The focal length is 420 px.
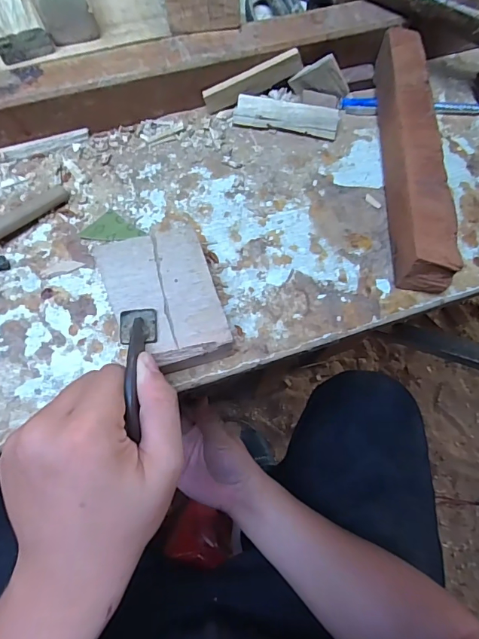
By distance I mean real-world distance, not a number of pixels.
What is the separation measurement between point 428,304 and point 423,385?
0.858 meters

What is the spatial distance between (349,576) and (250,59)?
457 millimetres

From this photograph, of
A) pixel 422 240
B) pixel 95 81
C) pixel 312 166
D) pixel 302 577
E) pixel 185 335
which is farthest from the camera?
pixel 302 577

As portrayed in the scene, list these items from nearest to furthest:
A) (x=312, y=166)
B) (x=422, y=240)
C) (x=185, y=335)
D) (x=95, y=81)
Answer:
1. (x=185, y=335)
2. (x=422, y=240)
3. (x=95, y=81)
4. (x=312, y=166)

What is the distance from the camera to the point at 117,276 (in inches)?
10.94

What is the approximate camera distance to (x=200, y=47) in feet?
1.111

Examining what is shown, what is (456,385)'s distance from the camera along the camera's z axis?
1094mm

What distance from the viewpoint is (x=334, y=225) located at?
1.115ft

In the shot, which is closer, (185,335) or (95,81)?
(185,335)

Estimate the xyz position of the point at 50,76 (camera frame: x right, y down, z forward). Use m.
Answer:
(-0.142, -0.182, 0.321)

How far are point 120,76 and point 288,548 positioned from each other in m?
0.444

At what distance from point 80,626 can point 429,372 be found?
1.067 metres

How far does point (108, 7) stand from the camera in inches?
14.49

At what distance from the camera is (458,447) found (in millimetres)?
1036

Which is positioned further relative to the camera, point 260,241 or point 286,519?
point 286,519

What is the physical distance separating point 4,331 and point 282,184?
0.240 m

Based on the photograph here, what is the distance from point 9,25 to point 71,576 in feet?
1.241

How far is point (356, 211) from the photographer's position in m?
0.346

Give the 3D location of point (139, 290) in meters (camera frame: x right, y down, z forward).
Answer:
(-0.065, -0.019, 0.275)

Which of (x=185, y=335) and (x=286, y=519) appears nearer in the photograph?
(x=185, y=335)

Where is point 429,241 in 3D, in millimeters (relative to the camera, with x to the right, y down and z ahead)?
(131, -54, 292)

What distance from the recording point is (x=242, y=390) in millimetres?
857

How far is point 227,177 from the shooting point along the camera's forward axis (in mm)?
352
